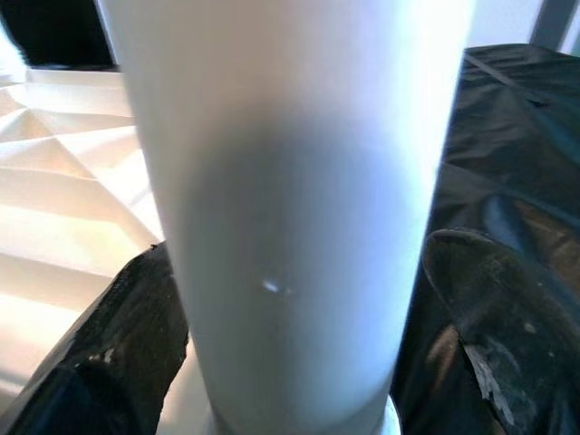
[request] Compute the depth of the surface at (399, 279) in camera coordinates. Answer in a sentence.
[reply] The camera is 2.5 in from the surface at (399, 279).
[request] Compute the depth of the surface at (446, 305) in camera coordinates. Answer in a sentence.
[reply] The camera is 3.4 in from the surface at (446, 305).
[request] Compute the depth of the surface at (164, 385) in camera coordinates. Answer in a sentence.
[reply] The camera is 3.0 in from the surface at (164, 385).
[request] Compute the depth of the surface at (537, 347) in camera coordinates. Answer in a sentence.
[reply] The camera is 2.4 in from the surface at (537, 347).
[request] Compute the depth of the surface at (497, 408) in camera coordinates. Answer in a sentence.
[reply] The camera is 2.8 in from the surface at (497, 408).
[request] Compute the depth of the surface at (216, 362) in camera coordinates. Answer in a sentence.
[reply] The camera is 2.7 in from the surface at (216, 362).
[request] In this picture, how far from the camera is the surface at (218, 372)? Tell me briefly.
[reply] Around 2.8 in.
